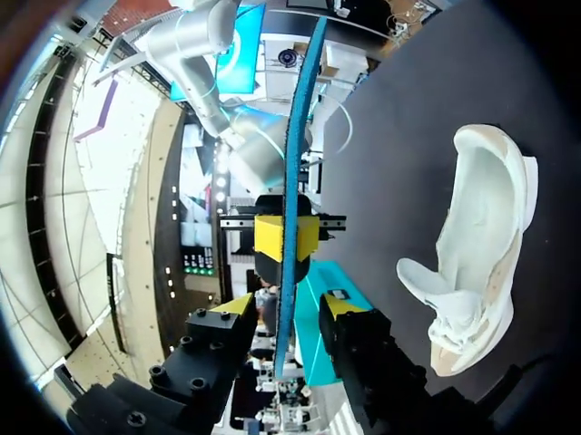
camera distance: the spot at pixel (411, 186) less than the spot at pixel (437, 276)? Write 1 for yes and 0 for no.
0

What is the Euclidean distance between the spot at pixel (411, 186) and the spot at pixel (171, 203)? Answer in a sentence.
The distance separating the spot at pixel (411, 186) and the spot at pixel (171, 203) is roughly 631.8 centimetres.

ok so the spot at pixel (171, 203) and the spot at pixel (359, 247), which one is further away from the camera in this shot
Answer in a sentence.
For the spot at pixel (171, 203) versus the spot at pixel (359, 247), the deeper object is the spot at pixel (171, 203).

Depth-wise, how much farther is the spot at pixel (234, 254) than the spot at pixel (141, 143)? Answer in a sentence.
Measured from the camera, the spot at pixel (234, 254) sits behind the spot at pixel (141, 143) by 288.0 centimetres.

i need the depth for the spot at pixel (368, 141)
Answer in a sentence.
The distance between the lens and the spot at pixel (368, 141) is 48.0 centimetres.

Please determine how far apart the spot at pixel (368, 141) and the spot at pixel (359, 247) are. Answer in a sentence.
The estimated distance from the spot at pixel (359, 247) to the spot at pixel (368, 141) is 31.1 centimetres.

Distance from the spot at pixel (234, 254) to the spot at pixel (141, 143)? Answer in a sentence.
In the real scene, the spot at pixel (141, 143) and the spot at pixel (234, 254) are separated by 489.9 centimetres, point to point.

